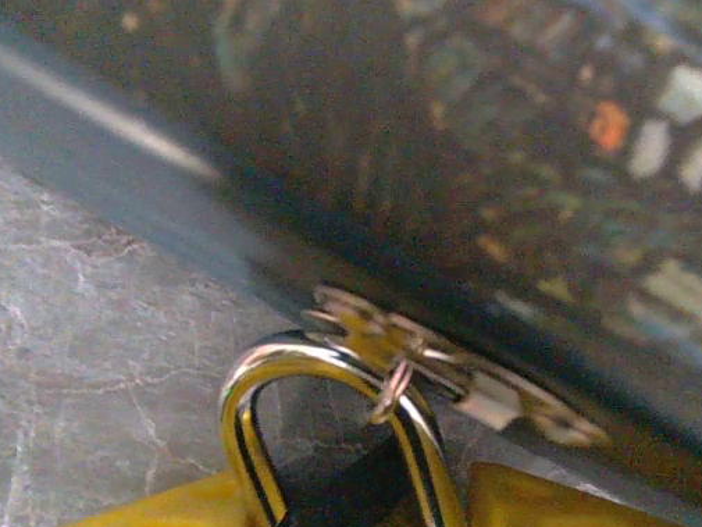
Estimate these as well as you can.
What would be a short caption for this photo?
Metal shackle at a small latch
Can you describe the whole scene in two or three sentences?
A shiny, curved metal shackle, like that of a padlock, is next to a small metal latch on the edge of a dark object with a colorful, mottled pattern. Yellow shapes are visible along the bottom of the view. A gray, marble-like surface with pale veins lies behind.
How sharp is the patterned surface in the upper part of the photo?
Blurry and grainy
Need depth of the spot at (113, 481) from the camera.
~9.0cm
In this photo, does the spot at (120, 378) lie less than 20cm from the point the shot was taken from?
yes
